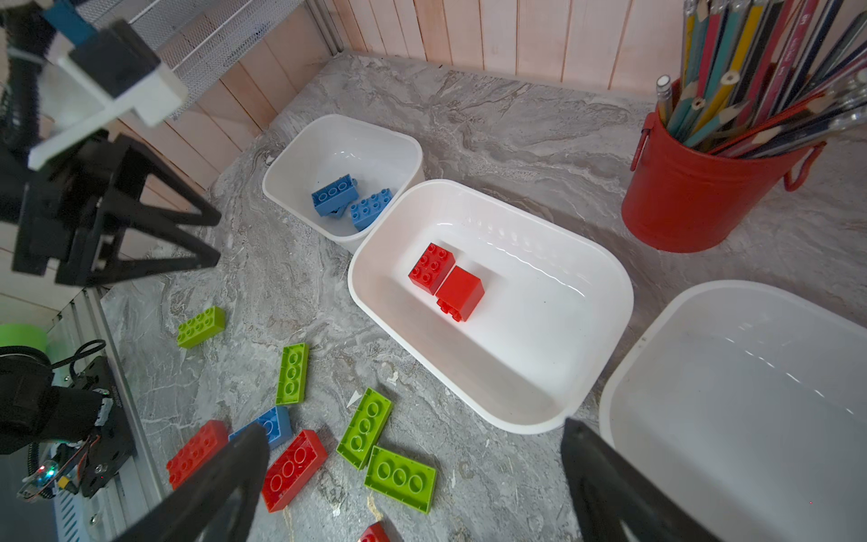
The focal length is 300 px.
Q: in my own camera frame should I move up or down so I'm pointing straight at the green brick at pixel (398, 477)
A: down
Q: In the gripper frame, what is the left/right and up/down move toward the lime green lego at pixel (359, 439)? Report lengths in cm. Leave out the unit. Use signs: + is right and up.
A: (-6.0, -19.3)
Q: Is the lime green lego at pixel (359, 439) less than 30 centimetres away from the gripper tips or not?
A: yep
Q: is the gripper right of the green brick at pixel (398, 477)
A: yep
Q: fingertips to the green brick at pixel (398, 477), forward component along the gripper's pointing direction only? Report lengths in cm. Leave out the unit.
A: 10.7
